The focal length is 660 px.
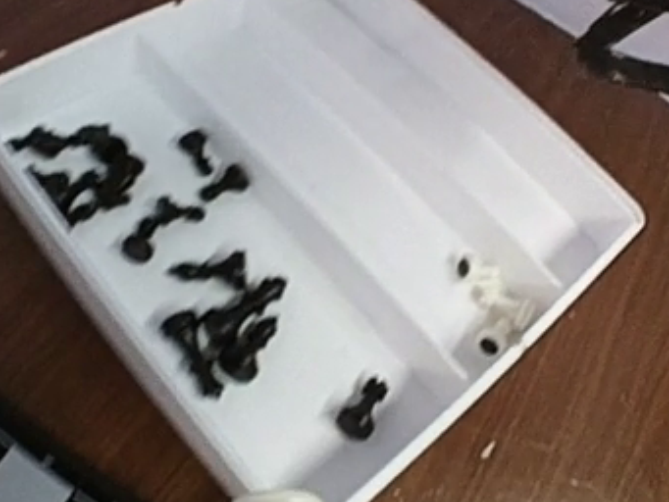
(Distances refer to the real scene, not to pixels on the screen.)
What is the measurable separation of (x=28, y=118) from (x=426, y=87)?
0.811 ft

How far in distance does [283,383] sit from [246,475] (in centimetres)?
6.4

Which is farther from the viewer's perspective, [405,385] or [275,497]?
[405,385]

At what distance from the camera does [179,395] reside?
0.243 meters

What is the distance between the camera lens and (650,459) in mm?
325

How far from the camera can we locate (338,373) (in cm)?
30.3

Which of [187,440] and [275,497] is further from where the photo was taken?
[187,440]

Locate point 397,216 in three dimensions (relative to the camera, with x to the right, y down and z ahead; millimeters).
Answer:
(34, -19, 360)

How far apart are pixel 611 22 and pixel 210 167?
209 millimetres

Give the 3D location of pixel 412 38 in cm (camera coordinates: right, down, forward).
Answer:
(5.3, -13.9, 41.7)

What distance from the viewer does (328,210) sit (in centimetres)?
35.1

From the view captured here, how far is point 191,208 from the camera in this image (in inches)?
12.72

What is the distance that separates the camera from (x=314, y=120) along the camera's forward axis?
38.3 centimetres

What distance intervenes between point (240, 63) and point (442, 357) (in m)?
0.220

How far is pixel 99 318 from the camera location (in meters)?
0.278

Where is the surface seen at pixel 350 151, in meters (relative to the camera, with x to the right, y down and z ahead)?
(0.009, -0.057, 0.376)

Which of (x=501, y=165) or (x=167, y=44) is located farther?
(x=501, y=165)

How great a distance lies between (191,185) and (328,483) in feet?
0.542

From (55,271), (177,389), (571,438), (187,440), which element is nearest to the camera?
(177,389)

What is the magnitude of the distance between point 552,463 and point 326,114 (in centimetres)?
23.2

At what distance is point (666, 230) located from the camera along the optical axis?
0.422 meters

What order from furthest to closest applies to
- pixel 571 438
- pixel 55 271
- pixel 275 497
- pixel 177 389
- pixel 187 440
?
pixel 571 438 > pixel 55 271 > pixel 187 440 > pixel 177 389 > pixel 275 497

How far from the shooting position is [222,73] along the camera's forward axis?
1.264ft
